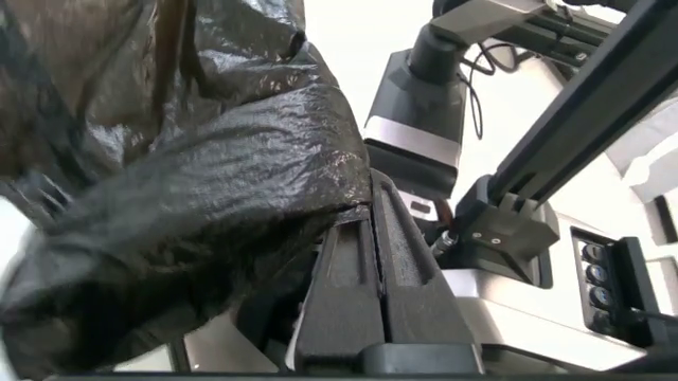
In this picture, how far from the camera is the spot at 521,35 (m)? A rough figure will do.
0.48 m

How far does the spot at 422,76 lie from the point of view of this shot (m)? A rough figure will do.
0.57 m

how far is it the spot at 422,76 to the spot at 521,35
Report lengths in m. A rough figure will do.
0.15 m

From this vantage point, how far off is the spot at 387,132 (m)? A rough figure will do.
0.49 m

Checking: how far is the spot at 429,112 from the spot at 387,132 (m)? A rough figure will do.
0.09 m

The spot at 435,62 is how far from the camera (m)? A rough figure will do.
0.54 m

